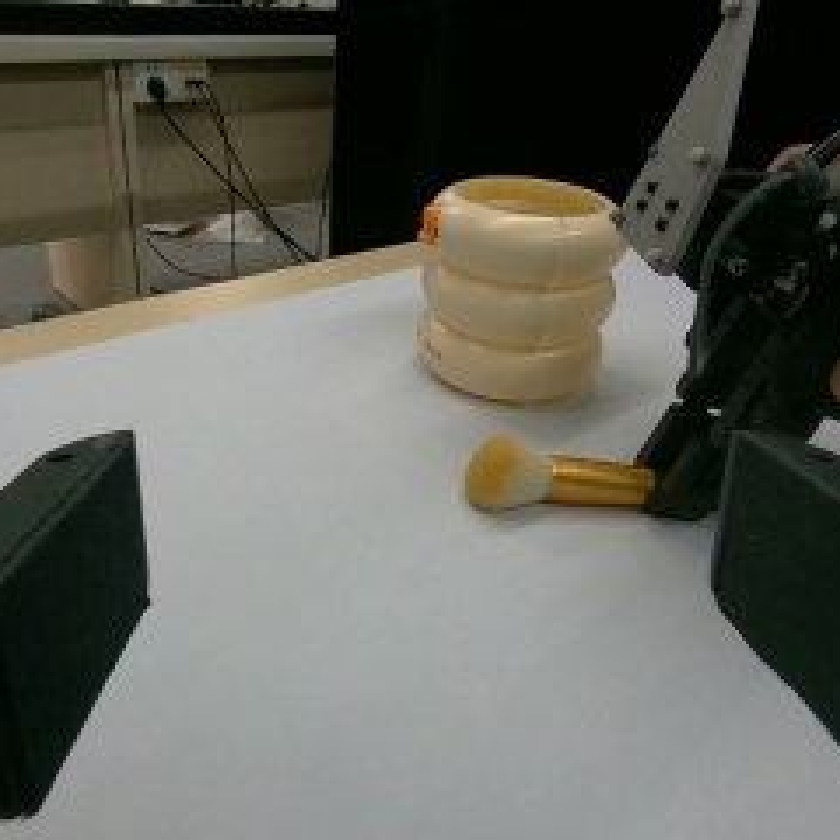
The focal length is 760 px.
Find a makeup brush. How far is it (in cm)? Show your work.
Position in the image: (516, 477)
Edge pixels: (467, 474), (652, 474)
Size in the image = 652 - 467 = 185 px
Real size: about 8.1 cm
Distance from the camera = focal length * real size / size in the image = 760 * 8.1 / 185 = 33.3 cm
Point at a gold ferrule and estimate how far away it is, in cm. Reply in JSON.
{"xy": [589, 481], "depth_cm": 32.2}
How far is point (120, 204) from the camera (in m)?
1.56
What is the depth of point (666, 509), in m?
0.32
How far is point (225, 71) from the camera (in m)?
1.58
